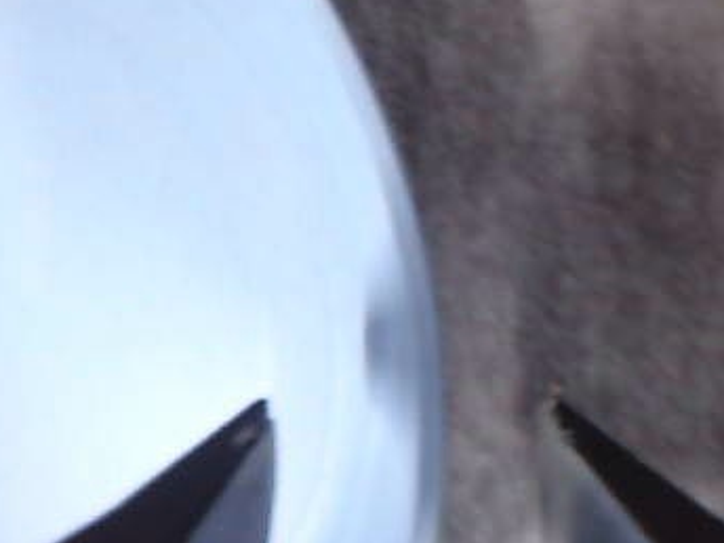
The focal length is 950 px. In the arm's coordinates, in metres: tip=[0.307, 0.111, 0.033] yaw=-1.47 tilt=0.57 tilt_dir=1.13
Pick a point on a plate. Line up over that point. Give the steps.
Plate: at (66, 200)
Going straight down, the gripper lands at: (492, 423)
Error right in the image ≈ -0.070 m
Error up in the image ≈ 0.033 m
Image right, in the arm's axes = (cos(yaw), sin(yaw)) = (cos(-1.47), sin(-1.47)) = (0.101, -0.995)
Image up, in the arm's axes = (-sin(yaw), cos(yaw)) = (0.995, 0.101)
Move = error right × image right + error up × image up = -0.070 × (0.101, -0.995) + 0.033 × (0.995, 0.101) = (0.026, 0.073) m
Goal = tip + move = (0.307, 0.111) + (0.026, 0.073) = (0.333, 0.184) m
Length of the move = √(0.026² + 0.073²) = 0.077 m
Already lined up (within 0.02 m)? 0.077 ≥ 0.02, so no
